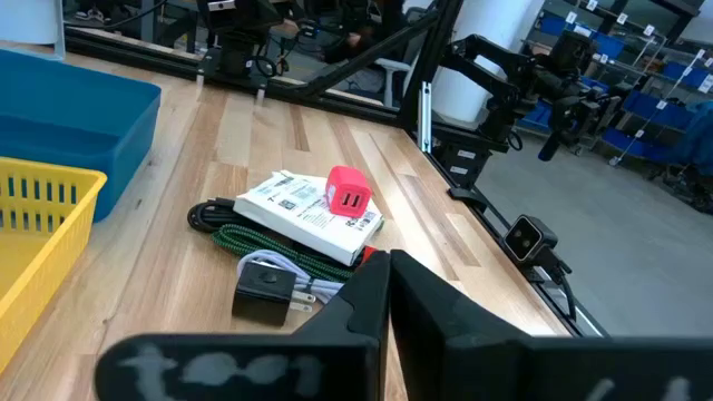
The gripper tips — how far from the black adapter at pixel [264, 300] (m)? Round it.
around 0.16 m

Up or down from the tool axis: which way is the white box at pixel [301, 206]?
down

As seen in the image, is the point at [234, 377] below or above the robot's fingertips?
below

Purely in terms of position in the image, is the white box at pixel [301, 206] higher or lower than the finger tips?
higher

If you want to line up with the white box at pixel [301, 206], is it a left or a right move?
left

